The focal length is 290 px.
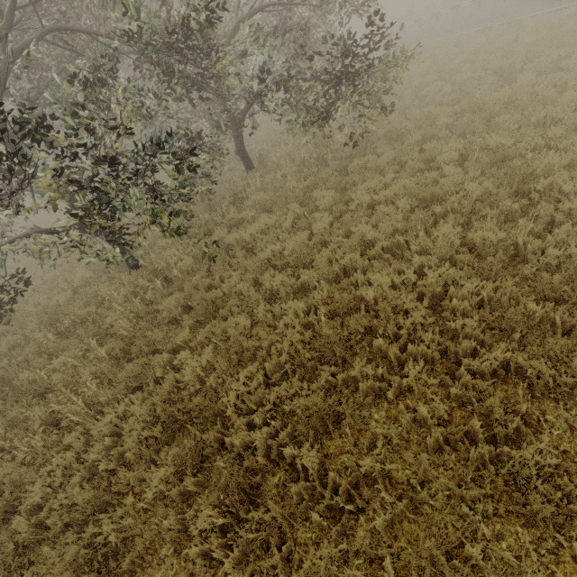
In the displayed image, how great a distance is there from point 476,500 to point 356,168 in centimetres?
828

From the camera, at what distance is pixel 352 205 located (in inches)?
283

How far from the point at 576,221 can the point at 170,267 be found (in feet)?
29.6

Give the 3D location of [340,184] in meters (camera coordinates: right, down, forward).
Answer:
(1.53, -3.07, 8.50)

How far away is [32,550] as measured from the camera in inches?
164

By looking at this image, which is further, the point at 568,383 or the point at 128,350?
the point at 128,350

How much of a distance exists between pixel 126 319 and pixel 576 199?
9080 millimetres

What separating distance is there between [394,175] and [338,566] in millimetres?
8401

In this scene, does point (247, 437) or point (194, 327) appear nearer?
point (247, 437)

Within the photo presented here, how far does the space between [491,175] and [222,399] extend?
288 inches

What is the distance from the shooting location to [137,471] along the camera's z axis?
4184 millimetres

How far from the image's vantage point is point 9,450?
485cm

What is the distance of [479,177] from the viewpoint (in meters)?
6.69

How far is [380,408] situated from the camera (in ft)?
12.8

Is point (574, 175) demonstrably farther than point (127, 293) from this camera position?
No

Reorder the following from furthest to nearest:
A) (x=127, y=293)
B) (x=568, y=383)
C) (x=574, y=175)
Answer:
(x=127, y=293), (x=574, y=175), (x=568, y=383)

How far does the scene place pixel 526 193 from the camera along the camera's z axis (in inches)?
230

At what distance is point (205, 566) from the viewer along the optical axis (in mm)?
3322

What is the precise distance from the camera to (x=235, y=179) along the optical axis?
1262 cm

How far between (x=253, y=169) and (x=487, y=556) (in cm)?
1215

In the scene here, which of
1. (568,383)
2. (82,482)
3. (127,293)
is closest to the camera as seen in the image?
(568,383)

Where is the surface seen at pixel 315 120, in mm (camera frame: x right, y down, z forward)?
(853, -5218, 8953)

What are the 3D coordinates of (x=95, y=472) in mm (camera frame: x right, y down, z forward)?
(-3139, 2993, 4684)
